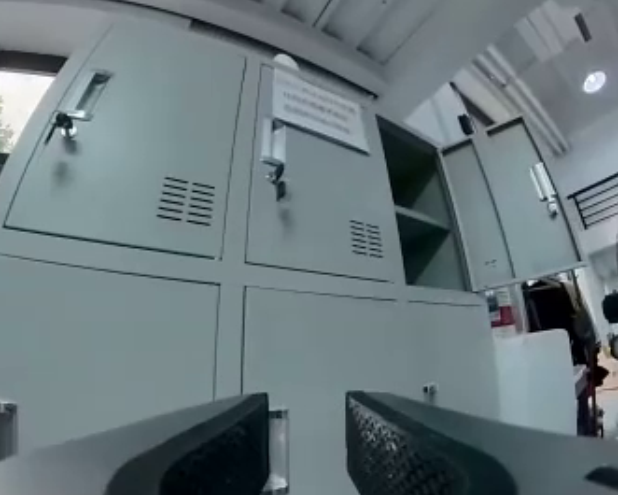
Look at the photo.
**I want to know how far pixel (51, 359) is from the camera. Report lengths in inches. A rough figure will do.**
8 inches.

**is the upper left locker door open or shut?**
It's shut.

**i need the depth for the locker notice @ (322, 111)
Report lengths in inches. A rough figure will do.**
21 inches.

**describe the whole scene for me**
A wrist or gripper camera looks up at a bank of grey metal lockers, with two dark gripper fingers at the bottom of the frame. Some doors have handles, keys and vent slots, and a sheet of paper is attached near the top. Behind the lockers is a bright room with a white ceiling and some clutter on the right.

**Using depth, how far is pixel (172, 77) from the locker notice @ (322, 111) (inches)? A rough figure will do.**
11 inches.

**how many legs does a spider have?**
A spider has eight legs.

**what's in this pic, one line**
A robot gripper in front of grey metal lockers in a bright indoor space.

